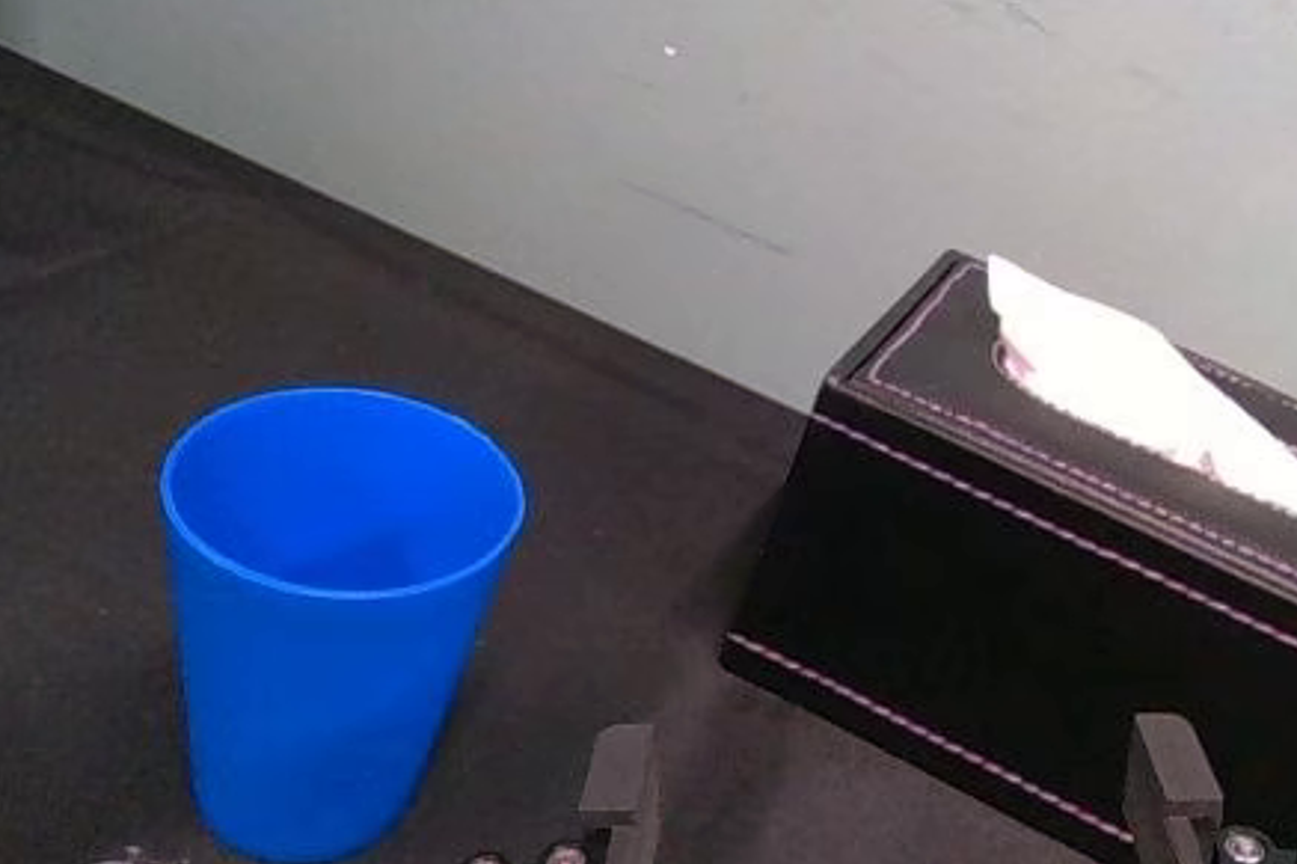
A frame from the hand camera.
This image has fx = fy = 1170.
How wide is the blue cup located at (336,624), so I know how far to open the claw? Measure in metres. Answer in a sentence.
The blue cup located at (336,624) has a width of 0.054 metres.
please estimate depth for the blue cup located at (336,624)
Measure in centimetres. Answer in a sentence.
From the viewpoint of this photo, the blue cup located at (336,624) is 19.4 centimetres away.
